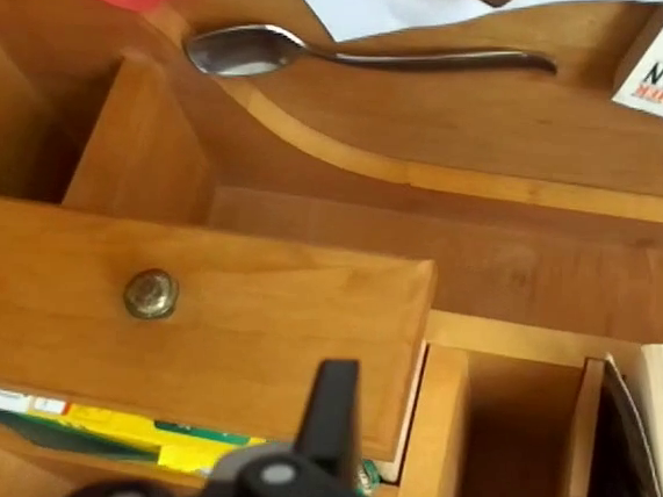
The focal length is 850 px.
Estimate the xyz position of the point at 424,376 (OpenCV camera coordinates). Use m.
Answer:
(0.044, 0.061, 0.397)

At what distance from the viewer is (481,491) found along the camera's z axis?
0.500 m

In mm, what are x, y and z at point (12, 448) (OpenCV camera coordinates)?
(-152, 97, 425)

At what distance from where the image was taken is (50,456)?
42.0cm

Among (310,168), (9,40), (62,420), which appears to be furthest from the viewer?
(310,168)

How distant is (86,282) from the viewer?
0.365m

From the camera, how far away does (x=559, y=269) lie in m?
0.567

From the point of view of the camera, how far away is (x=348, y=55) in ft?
1.551

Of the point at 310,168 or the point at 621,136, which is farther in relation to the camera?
the point at 310,168

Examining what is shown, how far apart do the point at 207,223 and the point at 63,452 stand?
0.248 meters

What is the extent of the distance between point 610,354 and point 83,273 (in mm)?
236

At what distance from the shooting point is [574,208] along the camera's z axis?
540mm

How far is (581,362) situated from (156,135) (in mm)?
291

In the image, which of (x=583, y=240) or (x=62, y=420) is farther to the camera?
(x=583, y=240)

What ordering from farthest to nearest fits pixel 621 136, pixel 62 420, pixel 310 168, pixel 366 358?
pixel 310 168, pixel 621 136, pixel 62 420, pixel 366 358

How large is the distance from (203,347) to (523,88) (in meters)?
0.240

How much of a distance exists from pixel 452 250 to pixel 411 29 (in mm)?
183

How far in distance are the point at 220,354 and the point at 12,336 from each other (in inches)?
3.40

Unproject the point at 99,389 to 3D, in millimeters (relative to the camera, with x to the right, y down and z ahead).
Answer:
(-90, 56, 343)

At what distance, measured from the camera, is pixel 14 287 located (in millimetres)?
369

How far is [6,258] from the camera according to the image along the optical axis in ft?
1.235

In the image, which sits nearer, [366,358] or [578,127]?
[366,358]

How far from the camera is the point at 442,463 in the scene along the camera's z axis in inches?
14.96
